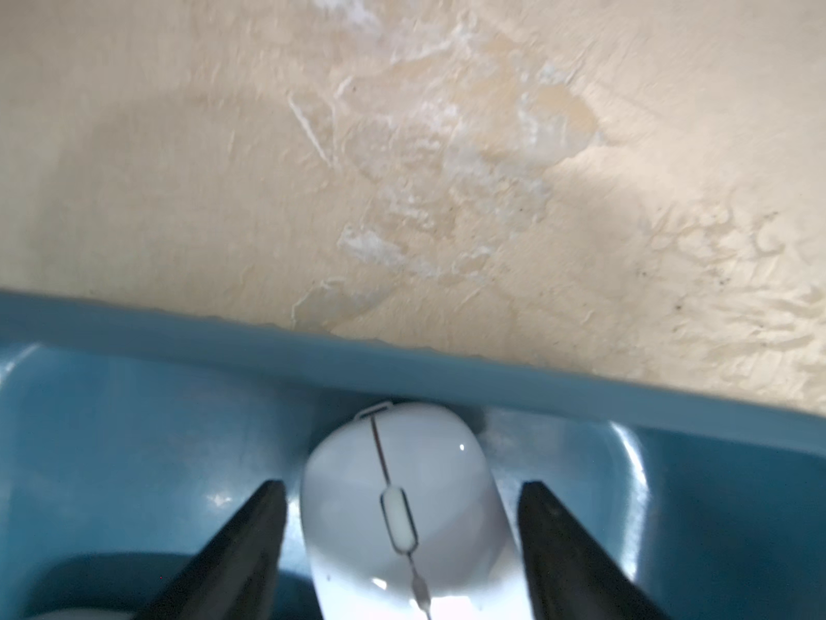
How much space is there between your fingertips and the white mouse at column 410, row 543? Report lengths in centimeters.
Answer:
About 1 cm
